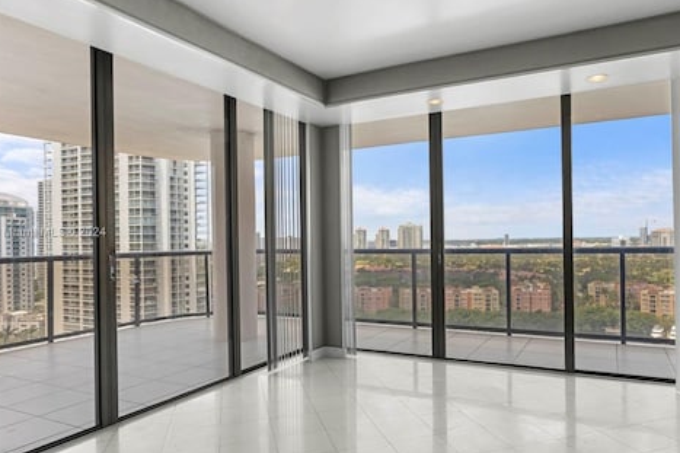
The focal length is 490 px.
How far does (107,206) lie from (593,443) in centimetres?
340

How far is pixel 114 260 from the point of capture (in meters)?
3.41

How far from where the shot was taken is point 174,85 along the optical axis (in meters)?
4.21

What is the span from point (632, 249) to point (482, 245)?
137cm

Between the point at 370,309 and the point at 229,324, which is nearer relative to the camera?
the point at 229,324

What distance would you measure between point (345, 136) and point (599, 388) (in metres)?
3.39

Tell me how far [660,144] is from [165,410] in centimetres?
457

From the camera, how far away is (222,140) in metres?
4.48

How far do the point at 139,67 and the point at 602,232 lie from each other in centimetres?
408

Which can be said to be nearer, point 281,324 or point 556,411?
point 556,411

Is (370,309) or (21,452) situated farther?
(370,309)

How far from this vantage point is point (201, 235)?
4501 millimetres

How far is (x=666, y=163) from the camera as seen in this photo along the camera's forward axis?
13.1 feet

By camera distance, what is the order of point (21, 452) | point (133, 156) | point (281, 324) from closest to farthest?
point (21, 452), point (133, 156), point (281, 324)

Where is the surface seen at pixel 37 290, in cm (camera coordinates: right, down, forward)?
(-181, 39, 312)

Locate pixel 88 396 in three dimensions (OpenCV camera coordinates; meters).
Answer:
(-1.71, 1.17, 3.50)

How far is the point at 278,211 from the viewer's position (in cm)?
479

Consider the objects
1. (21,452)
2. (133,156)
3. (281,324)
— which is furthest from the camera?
(281,324)

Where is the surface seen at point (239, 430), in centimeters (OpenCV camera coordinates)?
(-64, 132, 320)

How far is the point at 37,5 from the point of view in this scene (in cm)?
253

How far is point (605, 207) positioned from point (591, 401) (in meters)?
1.73

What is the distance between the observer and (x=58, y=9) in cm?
258

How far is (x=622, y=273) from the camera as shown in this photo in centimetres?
425
